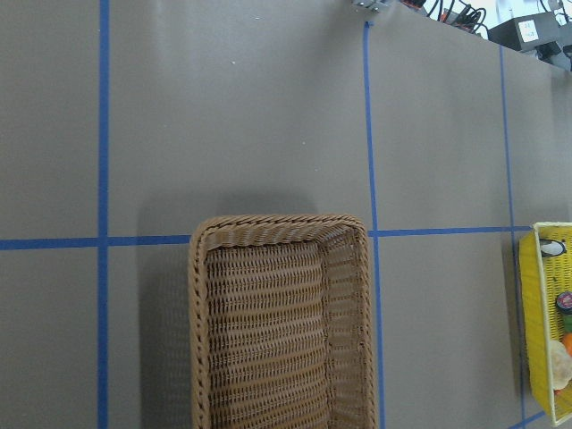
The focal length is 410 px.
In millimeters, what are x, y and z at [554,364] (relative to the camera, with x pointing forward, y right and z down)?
(829, 539, 298)

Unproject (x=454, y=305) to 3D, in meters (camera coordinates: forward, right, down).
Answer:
(0.754, 0.306, 0.162)

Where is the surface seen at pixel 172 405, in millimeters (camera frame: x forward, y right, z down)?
(473, -130, 216)

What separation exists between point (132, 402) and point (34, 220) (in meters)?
0.220

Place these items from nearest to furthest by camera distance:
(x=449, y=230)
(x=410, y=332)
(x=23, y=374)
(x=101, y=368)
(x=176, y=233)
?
1. (x=23, y=374)
2. (x=101, y=368)
3. (x=176, y=233)
4. (x=410, y=332)
5. (x=449, y=230)

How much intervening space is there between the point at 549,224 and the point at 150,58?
785 millimetres

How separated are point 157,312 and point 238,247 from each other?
0.121 meters

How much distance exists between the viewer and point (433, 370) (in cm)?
71.3

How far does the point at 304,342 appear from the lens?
55.9 cm

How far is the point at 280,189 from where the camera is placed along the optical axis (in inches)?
22.56

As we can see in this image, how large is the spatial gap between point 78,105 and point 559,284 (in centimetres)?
102.2

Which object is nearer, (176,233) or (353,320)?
(176,233)

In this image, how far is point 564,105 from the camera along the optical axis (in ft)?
3.397

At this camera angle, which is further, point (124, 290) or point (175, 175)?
point (175, 175)

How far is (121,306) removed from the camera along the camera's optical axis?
0.451 m

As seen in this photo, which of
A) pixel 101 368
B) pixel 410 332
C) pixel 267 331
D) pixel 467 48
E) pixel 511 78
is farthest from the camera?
pixel 511 78

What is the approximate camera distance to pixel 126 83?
1.554ft

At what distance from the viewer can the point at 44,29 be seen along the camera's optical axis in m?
0.432

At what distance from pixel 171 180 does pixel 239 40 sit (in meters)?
0.216

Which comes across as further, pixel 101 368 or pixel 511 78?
pixel 511 78

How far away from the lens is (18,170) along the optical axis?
0.412 m

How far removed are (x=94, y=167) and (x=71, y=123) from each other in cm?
5.1

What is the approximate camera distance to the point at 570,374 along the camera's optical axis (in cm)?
84.8
